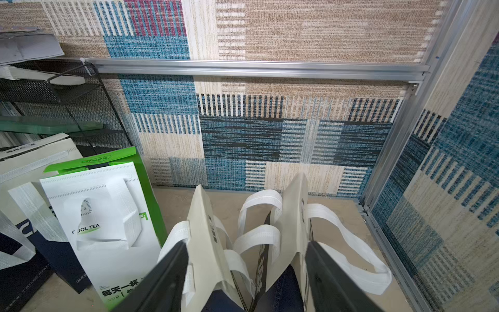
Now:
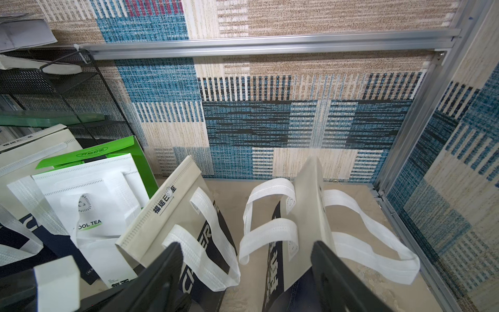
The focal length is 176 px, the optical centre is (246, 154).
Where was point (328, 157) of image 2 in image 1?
[317, 172]
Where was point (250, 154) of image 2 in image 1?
[243, 166]
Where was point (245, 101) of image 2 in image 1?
[241, 116]
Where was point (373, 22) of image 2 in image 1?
[356, 55]
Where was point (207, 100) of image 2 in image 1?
[204, 114]
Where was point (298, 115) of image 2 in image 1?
[289, 132]
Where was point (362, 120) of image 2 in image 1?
[348, 139]
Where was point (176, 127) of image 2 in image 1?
[173, 138]
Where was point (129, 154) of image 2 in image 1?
[132, 163]
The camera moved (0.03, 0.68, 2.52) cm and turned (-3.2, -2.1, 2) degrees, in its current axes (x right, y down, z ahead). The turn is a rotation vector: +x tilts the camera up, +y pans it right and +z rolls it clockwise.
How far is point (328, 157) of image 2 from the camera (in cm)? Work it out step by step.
Match in image 1: (317, 172)
Lens distortion: small
Without the rotation = (317, 172) rotated by (3.2, 2.1, -2) degrees = (325, 160)
Parallax in x = 325 - 328 = -3 px, too small to triangulate
Depth by eye ≈ 56.2 cm
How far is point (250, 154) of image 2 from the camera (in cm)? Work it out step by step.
Match in image 1: (243, 166)
Lens distortion: small
Without the rotation = (243, 166) rotated by (3.2, 2.1, -2) degrees = (250, 156)
Parallax in y = 156 - 154 = 2 px, too small to triangulate
Depth by eye ≈ 58.6 cm
